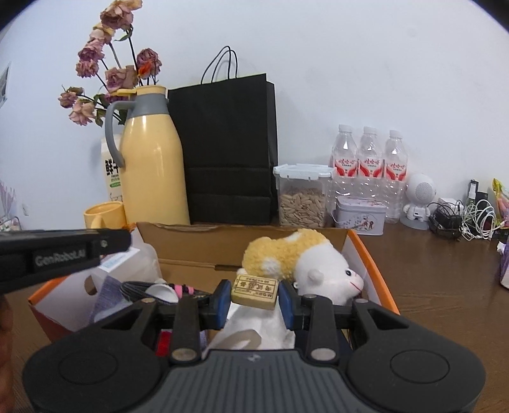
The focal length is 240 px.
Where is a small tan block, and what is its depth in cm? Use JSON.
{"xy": [255, 291], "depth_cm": 12.7}
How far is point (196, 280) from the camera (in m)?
0.32
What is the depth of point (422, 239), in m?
0.43
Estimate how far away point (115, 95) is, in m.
0.39
